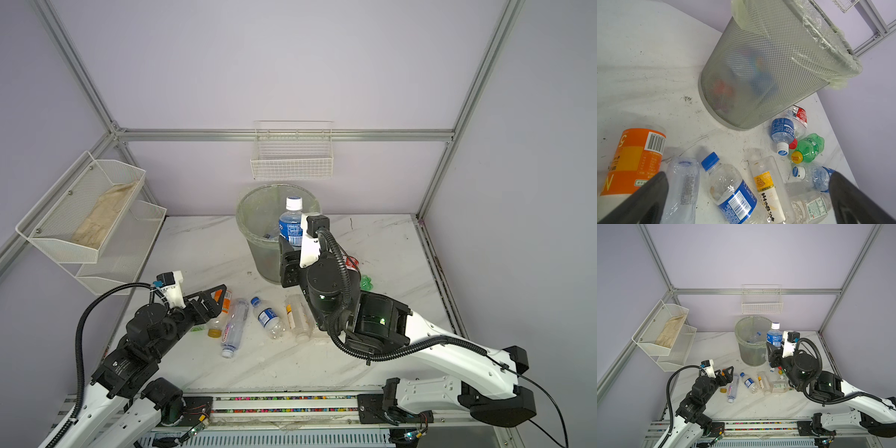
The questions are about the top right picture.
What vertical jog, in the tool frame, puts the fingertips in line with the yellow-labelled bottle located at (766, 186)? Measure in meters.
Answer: 0.226 meters down
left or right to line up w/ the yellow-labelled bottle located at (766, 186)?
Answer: right
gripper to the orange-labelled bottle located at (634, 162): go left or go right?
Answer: left
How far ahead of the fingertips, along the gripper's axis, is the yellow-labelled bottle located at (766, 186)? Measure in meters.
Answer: around 0.148 meters
